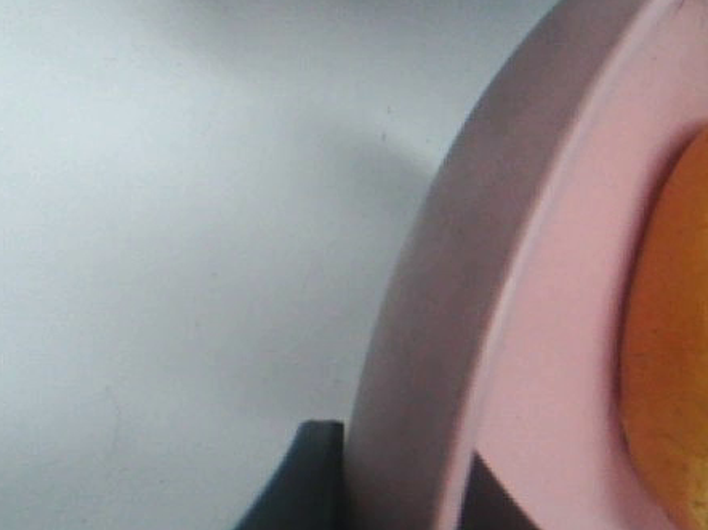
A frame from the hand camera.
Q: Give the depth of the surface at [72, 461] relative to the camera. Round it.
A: 24 cm
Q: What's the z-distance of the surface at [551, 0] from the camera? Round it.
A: 35 cm
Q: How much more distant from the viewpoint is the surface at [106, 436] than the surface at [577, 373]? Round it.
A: 9 cm
